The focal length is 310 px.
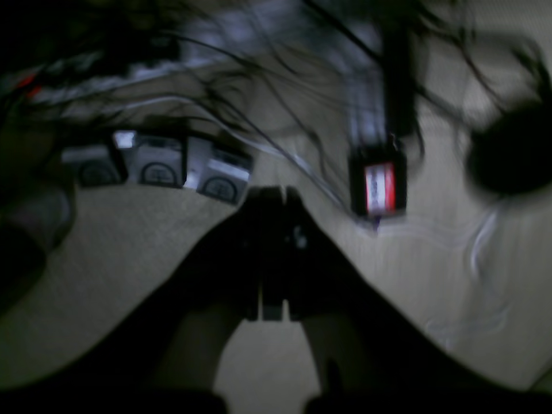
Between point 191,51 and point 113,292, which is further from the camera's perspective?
point 113,292

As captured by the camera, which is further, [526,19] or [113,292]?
[113,292]

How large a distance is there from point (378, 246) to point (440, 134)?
0.129 meters

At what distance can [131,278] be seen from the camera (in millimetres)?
352

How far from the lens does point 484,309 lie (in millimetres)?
379

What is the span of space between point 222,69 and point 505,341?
464 millimetres

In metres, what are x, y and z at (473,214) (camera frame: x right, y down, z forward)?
(0.204, 0.008, 0.327)

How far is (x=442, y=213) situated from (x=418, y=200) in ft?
0.101

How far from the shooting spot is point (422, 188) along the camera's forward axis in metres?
0.316

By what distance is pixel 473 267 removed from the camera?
1.160 feet

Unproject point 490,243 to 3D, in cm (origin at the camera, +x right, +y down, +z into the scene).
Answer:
(23.1, 3.9, 34.0)

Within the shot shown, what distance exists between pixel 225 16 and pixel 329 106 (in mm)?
112

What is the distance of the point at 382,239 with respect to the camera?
1.123 ft

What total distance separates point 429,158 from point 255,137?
0.168m

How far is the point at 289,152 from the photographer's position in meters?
0.302

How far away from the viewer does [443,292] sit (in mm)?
370

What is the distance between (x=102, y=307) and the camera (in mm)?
365

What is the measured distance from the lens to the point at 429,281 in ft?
1.195

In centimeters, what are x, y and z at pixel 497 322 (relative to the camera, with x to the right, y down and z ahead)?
(27.2, 14.2, 38.6)

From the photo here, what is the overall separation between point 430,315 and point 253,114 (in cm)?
31.9
